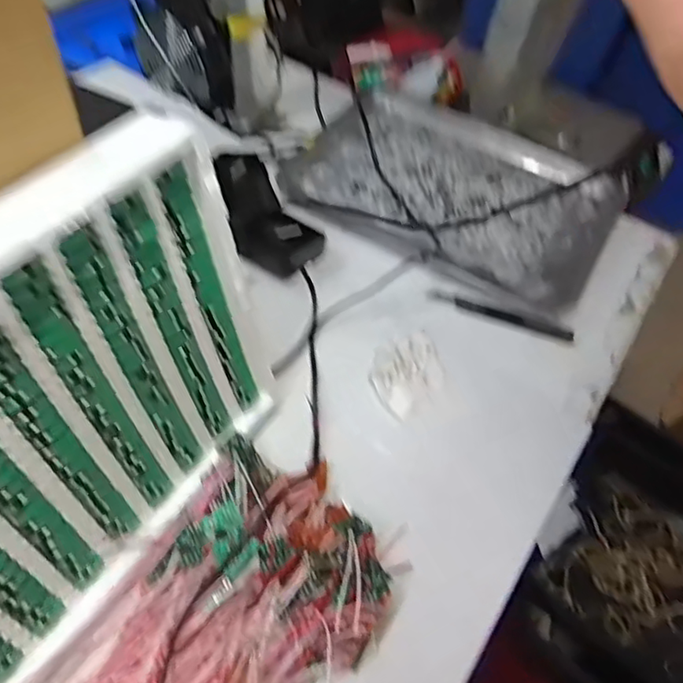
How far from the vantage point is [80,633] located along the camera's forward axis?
0.388 meters

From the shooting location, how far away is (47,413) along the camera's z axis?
0.331 metres

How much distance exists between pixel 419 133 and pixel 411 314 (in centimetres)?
30.8

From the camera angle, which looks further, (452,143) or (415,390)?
(452,143)

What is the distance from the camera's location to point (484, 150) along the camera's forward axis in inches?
30.42

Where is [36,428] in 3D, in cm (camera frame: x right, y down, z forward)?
(-16.5, 4.7, 32.8)

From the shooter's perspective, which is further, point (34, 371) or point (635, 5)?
point (34, 371)

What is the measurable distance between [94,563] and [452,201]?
52.5 centimetres

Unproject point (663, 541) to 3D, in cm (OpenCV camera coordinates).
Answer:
(38.4, 23.9, 72.4)

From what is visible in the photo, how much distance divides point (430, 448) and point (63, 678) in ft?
0.985

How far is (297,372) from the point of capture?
533 mm

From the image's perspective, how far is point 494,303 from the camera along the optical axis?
1.985 ft

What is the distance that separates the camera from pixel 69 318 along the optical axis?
0.322 meters

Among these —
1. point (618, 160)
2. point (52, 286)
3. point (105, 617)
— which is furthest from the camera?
point (618, 160)

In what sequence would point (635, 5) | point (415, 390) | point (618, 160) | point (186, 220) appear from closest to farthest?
point (635, 5)
point (186, 220)
point (415, 390)
point (618, 160)

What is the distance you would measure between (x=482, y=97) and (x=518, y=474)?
56.7cm

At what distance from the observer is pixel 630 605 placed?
0.673 m

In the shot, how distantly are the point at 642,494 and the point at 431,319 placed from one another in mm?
403

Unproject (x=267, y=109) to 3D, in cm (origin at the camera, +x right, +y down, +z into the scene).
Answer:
(-9.4, -29.6, 77.6)

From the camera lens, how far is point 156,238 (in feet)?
1.147

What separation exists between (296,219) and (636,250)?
368 millimetres

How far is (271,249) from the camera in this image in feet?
1.955

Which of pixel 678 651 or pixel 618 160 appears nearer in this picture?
pixel 678 651
